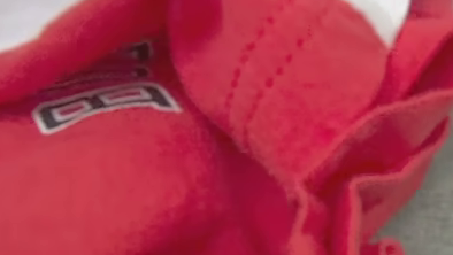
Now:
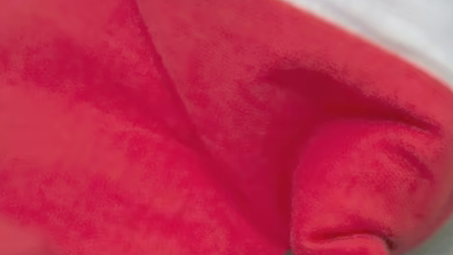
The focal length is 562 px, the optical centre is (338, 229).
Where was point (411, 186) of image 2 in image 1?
moved
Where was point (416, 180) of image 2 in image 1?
moved
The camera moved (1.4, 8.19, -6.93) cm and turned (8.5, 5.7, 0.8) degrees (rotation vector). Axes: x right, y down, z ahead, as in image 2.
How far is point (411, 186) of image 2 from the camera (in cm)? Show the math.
Match in image 1: it moved, so can't triangulate
Depth ≈ 9.8 cm
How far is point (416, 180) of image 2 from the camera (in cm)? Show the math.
Match in image 1: it moved, so can't triangulate
Depth ≈ 9.8 cm
